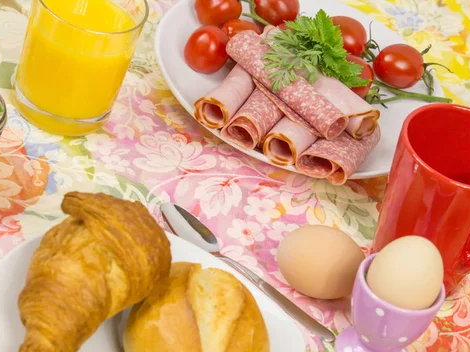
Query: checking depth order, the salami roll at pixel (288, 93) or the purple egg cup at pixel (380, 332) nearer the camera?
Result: the purple egg cup
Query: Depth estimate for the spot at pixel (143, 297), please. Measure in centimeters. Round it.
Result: 71 centimeters
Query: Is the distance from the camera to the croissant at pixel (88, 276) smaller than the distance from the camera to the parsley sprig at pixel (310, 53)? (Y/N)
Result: Y
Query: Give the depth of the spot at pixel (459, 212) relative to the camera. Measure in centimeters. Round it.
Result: 79 centimeters
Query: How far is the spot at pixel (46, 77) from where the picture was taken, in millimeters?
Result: 857 millimeters
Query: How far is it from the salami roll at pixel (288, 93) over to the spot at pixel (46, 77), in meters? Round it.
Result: 0.19 meters
